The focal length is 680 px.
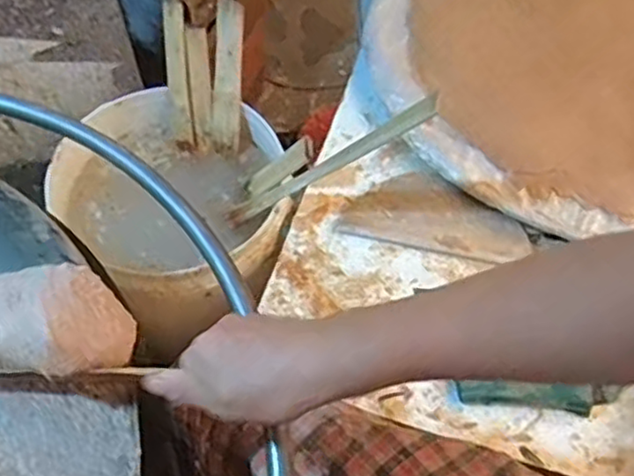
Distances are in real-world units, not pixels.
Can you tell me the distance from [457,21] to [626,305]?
63.3 cm

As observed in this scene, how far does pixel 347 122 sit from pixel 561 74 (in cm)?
26.9

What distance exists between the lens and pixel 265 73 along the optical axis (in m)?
1.806

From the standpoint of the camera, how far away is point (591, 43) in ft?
2.886

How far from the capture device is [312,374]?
39.9 centimetres

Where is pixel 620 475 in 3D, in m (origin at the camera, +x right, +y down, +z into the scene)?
(0.275, 0.215, 0.630)

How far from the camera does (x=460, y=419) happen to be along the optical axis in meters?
0.654

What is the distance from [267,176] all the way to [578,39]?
1.454 feet

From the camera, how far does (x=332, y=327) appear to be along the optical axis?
407 mm

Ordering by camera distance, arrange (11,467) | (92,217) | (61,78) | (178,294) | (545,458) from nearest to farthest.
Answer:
(11,467)
(545,458)
(178,294)
(92,217)
(61,78)

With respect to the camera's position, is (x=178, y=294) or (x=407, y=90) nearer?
(x=178, y=294)

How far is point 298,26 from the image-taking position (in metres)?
1.894

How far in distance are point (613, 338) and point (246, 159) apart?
596 millimetres

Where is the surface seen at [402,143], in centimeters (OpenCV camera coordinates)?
(10.4, -11.5, 82.6)

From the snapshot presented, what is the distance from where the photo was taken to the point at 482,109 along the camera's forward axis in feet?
2.660

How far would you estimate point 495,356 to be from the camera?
383 millimetres

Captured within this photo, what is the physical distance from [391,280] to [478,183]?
150 mm

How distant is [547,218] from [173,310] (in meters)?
0.419

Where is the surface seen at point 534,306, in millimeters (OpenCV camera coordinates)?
(118, 37, 375)

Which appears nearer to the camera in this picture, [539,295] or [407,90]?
[539,295]

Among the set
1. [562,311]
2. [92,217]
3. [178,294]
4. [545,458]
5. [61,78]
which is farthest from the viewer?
[61,78]

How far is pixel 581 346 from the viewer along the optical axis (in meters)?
0.363

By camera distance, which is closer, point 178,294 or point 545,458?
point 545,458
